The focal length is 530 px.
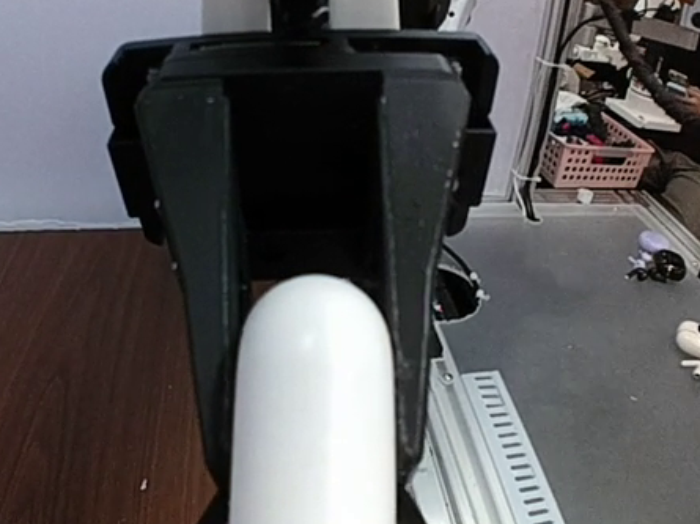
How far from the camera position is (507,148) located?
724 mm

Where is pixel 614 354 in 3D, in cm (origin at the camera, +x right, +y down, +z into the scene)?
(27.9, 9.9, 50.8)

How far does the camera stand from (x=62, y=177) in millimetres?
633

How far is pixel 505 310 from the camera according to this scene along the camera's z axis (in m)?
0.558

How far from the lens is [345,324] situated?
0.076 meters

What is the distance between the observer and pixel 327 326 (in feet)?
0.247

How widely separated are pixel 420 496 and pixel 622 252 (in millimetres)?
479

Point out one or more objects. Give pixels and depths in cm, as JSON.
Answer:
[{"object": "case", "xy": [313, 438], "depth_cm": 6.7}]

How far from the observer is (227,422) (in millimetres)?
82

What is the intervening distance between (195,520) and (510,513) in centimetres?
35.5

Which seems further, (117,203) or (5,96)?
(117,203)

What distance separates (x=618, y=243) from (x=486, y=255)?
0.734 feet

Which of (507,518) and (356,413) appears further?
(507,518)

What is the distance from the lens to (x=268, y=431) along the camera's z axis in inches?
2.70

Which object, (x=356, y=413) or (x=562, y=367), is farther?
(x=562, y=367)

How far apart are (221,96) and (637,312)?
60.2 centimetres

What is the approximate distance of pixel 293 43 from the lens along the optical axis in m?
0.124

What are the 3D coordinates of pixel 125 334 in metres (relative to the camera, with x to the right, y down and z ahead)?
(-0.218, 0.073, 0.480)
